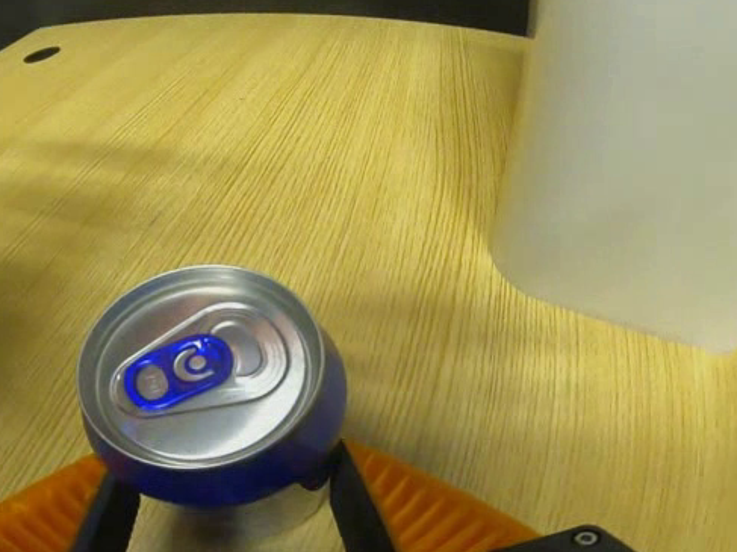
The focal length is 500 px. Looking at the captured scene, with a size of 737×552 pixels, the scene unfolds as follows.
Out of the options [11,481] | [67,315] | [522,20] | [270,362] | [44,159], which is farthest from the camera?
[522,20]

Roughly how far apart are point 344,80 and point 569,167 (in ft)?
0.811

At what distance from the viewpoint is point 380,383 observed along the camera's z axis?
0.613 feet

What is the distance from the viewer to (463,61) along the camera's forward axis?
1.327ft

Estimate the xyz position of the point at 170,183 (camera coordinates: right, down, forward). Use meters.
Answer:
(-0.113, -0.061, 0.262)

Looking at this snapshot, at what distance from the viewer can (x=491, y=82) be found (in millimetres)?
376

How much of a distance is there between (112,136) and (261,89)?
121mm

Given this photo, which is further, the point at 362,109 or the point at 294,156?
the point at 362,109

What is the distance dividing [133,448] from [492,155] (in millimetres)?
278

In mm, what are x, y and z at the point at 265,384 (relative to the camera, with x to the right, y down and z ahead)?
(-21, 26, 100)

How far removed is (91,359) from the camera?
9.6 cm

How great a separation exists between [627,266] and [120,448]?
0.650 ft

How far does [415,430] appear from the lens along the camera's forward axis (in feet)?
0.575

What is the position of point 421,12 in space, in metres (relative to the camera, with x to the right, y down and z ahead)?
(0.081, -0.327, 0.479)

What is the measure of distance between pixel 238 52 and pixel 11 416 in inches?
15.55

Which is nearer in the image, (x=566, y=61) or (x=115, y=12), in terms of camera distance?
(x=566, y=61)

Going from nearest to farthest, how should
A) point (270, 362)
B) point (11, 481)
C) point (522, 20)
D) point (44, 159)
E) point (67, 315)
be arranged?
point (270, 362), point (11, 481), point (67, 315), point (44, 159), point (522, 20)

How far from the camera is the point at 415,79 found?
368 millimetres

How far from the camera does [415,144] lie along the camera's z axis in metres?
0.301

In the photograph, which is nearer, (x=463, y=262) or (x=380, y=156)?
(x=463, y=262)

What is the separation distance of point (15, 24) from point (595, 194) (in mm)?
747

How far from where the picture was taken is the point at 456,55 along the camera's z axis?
0.412m

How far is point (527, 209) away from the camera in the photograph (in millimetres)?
196
